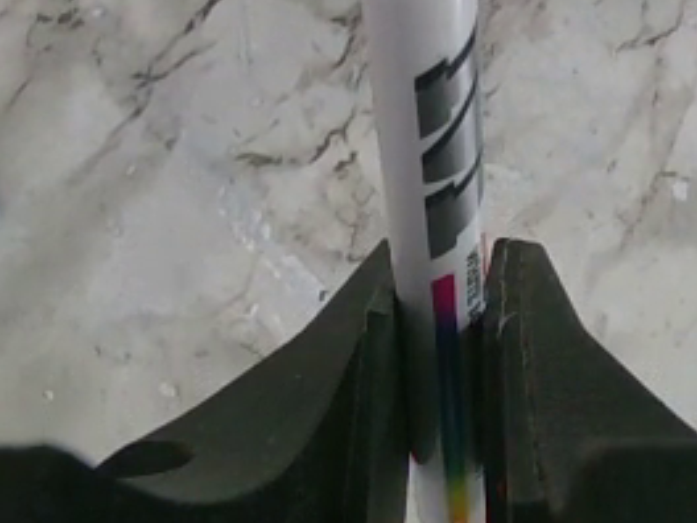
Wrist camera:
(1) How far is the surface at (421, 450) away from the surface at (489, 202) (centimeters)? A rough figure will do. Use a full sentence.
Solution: The straight-line distance between the surface at (421, 450) and the surface at (489, 202) is 15 centimeters.
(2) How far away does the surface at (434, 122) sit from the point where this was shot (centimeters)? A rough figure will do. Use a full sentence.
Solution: Along the camera's viewing axis, the surface at (434, 122) is 9 centimeters out.
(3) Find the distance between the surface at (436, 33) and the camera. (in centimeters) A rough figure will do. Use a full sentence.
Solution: Relative to the camera, the surface at (436, 33) sits at a depth of 9 centimeters.
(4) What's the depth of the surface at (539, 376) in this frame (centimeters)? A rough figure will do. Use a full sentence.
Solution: The range from the camera to the surface at (539, 376) is 9 centimeters.
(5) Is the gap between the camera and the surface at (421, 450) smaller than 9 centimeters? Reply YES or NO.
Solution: NO
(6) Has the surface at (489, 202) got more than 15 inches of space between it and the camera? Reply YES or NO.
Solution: NO
